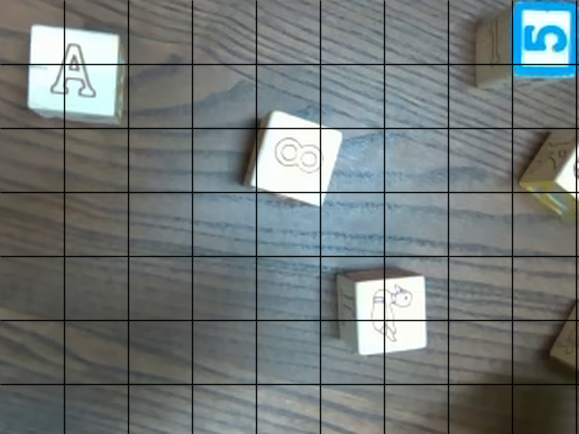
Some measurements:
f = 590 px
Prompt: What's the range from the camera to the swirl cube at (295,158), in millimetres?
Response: ~226 mm

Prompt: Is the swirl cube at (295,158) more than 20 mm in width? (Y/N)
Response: Y

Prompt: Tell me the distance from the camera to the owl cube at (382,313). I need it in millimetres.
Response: ~239 mm

